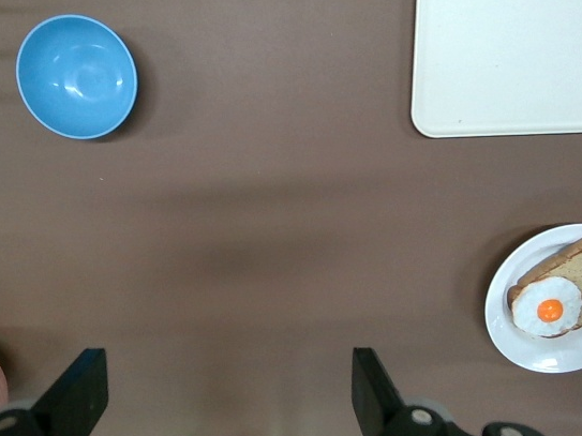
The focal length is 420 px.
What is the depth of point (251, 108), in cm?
52.2
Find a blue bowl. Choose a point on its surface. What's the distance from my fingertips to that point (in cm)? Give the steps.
Where the fingertips would meet: pixel (231, 356), depth ≈ 16.4 cm
Blue bowl: pixel (77, 77), depth ≈ 50.1 cm
Ahead = object depth - fingertip depth = 50.1 - 16.4 = 33.7 cm
Right of the fingertips ≈ -20.8 cm
Down from the fingertips ≈ -21.1 cm
Distance = √(ahead² + right² + down²) = √(33.7² + (-20.8)² + (-21.1)²) = 44.9 cm
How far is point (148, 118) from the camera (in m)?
0.523
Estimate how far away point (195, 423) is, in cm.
63.3
